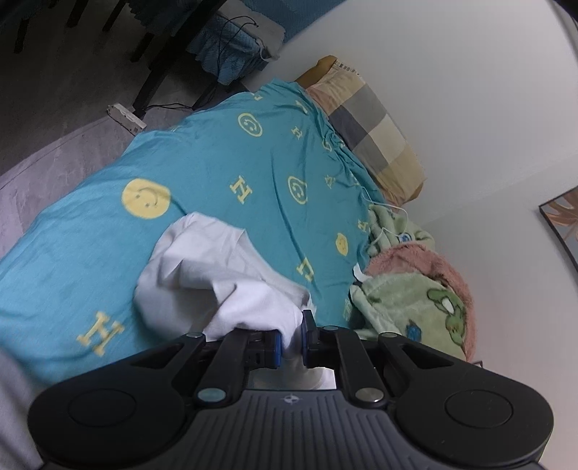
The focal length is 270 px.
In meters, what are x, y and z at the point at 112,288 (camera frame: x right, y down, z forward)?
(-0.217, 0.043, 0.273)

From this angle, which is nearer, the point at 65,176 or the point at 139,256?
the point at 139,256

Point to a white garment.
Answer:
(217, 271)

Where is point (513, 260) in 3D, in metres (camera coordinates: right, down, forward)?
(1.004, 0.035, 0.920)

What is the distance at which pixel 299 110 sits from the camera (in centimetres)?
85.5

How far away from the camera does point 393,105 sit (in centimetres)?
116.1

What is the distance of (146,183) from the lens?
0.36 metres

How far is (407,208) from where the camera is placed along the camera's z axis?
4.942ft

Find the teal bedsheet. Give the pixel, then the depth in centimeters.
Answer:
(202, 152), 47.0 centimeters

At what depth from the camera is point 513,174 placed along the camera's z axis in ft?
3.70

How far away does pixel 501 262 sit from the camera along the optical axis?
967 millimetres

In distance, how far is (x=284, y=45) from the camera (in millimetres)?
1107

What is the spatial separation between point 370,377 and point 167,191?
39.5cm

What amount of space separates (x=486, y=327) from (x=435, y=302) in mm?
477

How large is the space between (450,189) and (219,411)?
1.65 meters

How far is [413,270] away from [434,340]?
28.3cm

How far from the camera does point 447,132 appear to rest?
115.6cm

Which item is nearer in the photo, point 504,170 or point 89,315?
point 89,315

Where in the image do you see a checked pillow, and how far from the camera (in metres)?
[372, 123], 1.046 metres

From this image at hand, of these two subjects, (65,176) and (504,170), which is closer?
(65,176)
